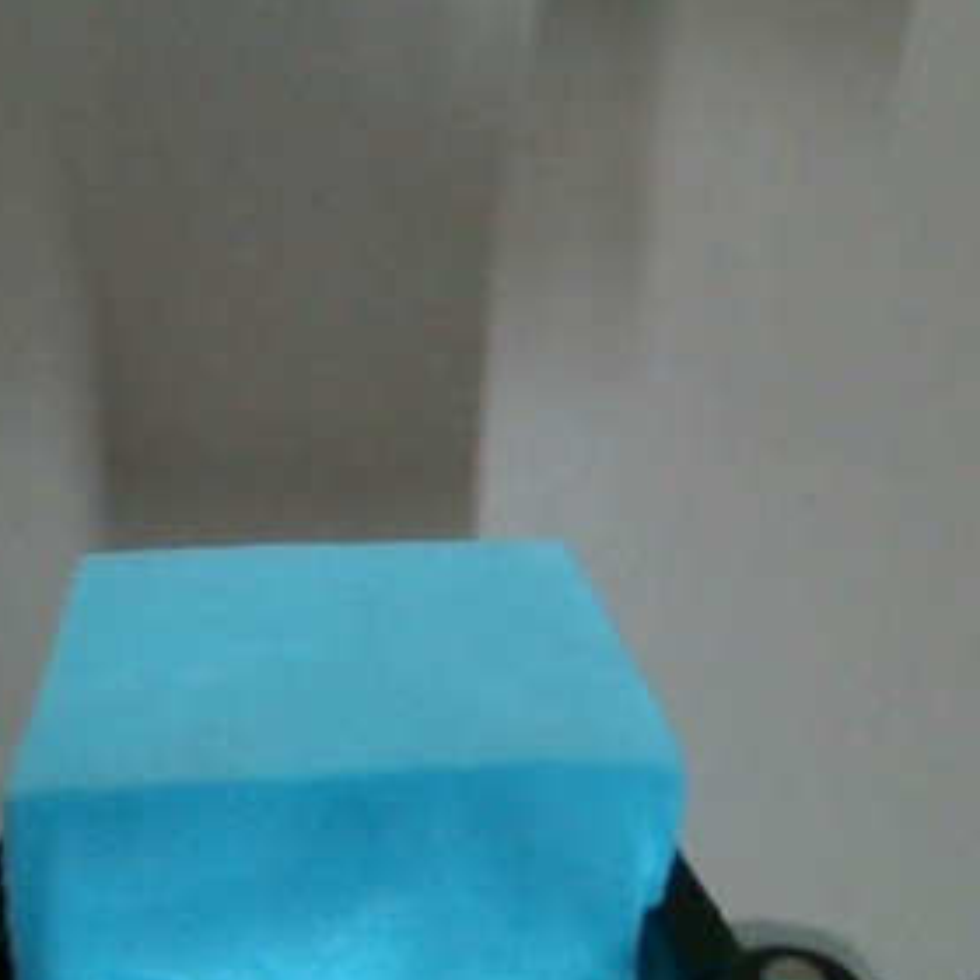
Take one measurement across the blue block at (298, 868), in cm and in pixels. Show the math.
Actual span ≈ 5.8 cm
Opposite edges: (8, 868), (666, 868)
Span in pixels = 666 − 8 = 658 px
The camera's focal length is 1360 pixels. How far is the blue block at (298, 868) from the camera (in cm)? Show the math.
Distance = focal length × actual span / span in pixels = 1360 × 5.8 / 658 = 12.0 cm
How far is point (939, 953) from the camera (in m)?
0.263
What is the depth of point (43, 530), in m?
0.227
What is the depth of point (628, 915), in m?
0.123
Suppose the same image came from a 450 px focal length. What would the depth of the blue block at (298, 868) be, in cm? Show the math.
Distance = focal length × actual span / span in pixels = 450 × 5.8 / 658 = 4.0 cm
